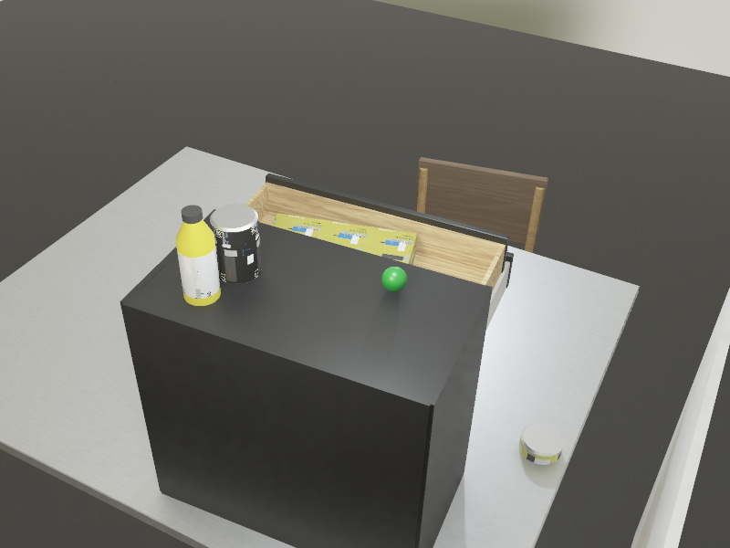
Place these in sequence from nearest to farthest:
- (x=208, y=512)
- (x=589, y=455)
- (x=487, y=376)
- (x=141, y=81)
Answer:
(x=208, y=512) < (x=487, y=376) < (x=589, y=455) < (x=141, y=81)

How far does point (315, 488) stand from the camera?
1.37 meters

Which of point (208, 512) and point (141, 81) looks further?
point (141, 81)

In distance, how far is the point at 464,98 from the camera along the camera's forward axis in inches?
194.12

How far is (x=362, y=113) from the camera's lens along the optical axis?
4754 mm

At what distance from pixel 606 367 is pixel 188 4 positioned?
16.218 feet

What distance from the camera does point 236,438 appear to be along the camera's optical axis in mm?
1378

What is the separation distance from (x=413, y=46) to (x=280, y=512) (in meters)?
4.49

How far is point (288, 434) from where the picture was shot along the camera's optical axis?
1.31 metres

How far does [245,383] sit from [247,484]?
25.7cm

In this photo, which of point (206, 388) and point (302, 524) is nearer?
point (206, 388)

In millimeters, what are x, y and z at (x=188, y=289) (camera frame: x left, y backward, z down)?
(269, -1276, 23)

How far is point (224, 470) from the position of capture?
145.0 cm

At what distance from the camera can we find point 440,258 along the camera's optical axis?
1545 mm

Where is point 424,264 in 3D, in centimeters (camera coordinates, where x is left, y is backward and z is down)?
(-10.9, -153.1, -1.8)

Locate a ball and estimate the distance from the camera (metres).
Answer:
(394, 279), 1.303 metres

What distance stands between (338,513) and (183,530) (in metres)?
0.33

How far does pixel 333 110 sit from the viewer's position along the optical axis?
4.77 metres
